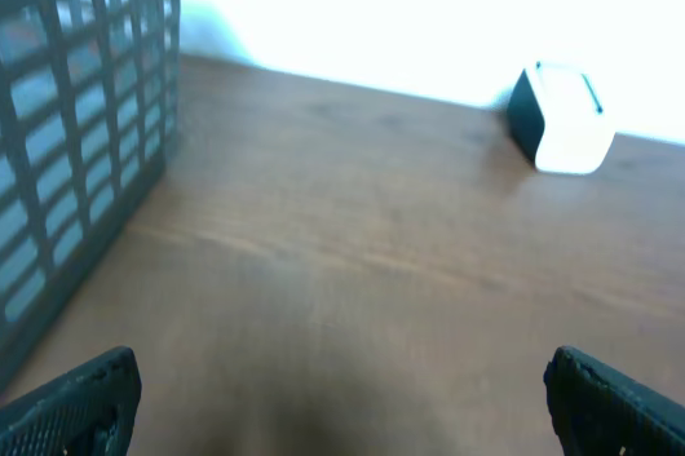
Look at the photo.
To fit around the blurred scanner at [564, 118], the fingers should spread 13.3 centimeters.
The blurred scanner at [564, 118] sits 45.0 centimeters from the camera.
